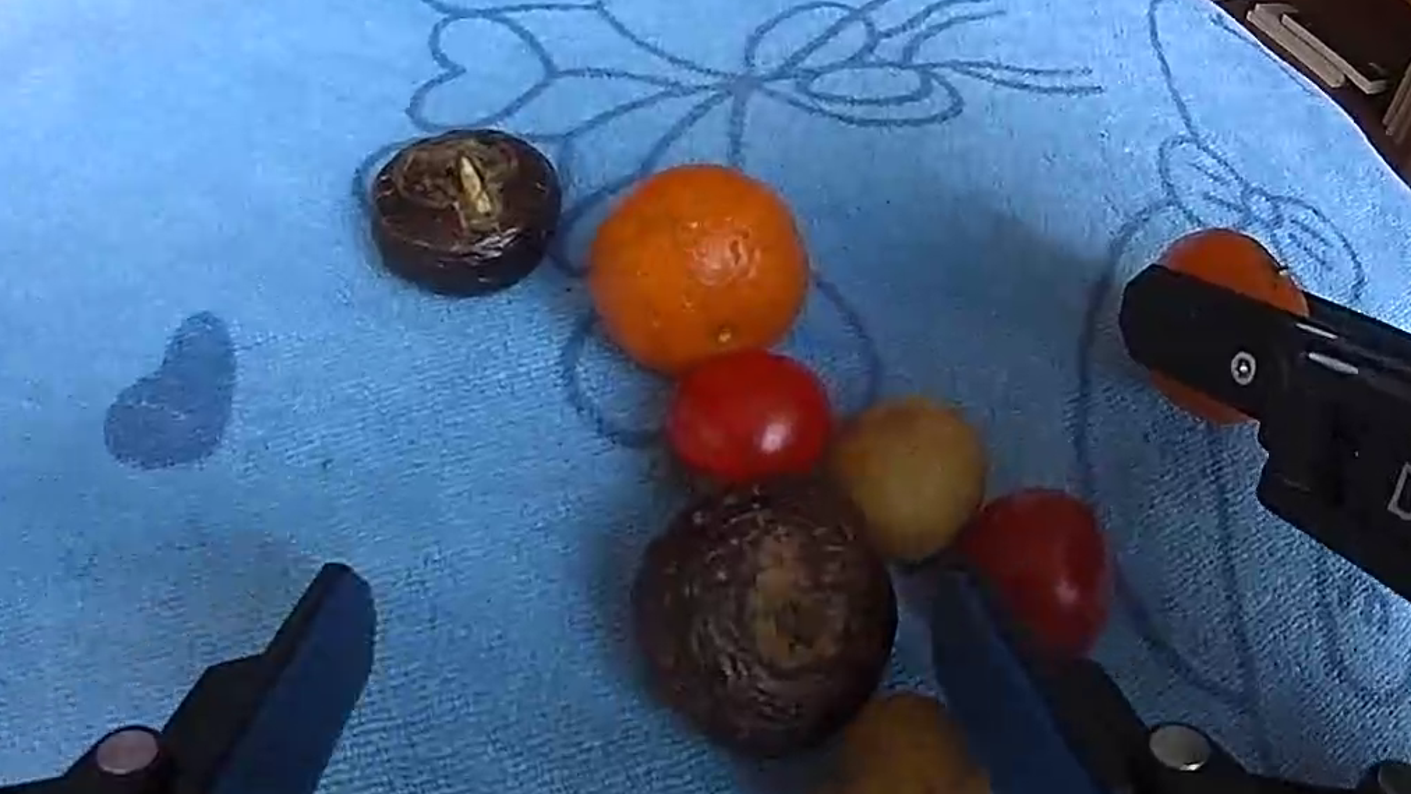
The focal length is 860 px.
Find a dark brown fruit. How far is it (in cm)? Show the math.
Pixel: (760, 599)
Opposite edges: (651, 670), (882, 565)
Size in pixels = √((882 − 651)² + (670 − 565)²) = 254 px
Physical size ≈ 3.7 cm
Depth = focal length × physical size ÷ size in pixels = 860 × 3.7 ÷ 254 = 12.5 cm
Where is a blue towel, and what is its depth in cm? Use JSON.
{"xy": [46, 360], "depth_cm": 15.9}
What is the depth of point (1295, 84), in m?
0.245
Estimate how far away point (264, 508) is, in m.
0.143
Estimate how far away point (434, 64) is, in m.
0.222
